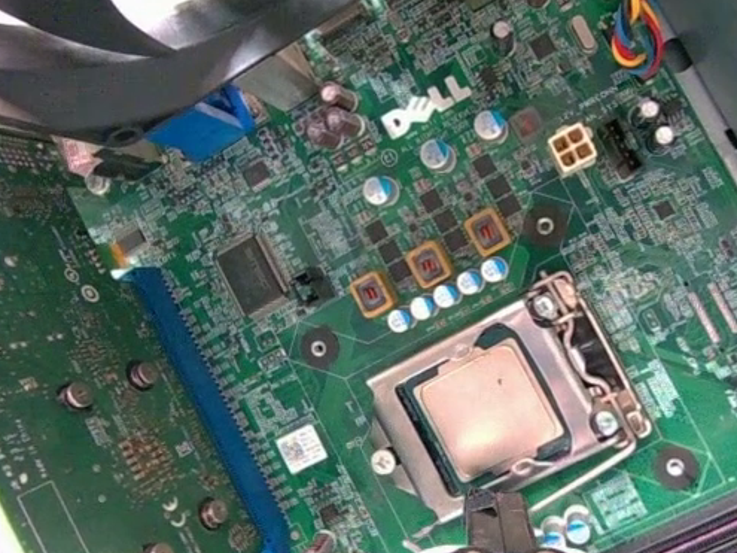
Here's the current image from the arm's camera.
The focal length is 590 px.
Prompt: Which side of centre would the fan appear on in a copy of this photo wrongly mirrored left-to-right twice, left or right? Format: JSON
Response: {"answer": "left"}

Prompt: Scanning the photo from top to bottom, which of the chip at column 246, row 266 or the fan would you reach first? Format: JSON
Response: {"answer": "the fan"}

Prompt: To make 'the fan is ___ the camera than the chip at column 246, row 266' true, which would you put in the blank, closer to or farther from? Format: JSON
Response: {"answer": "closer to"}

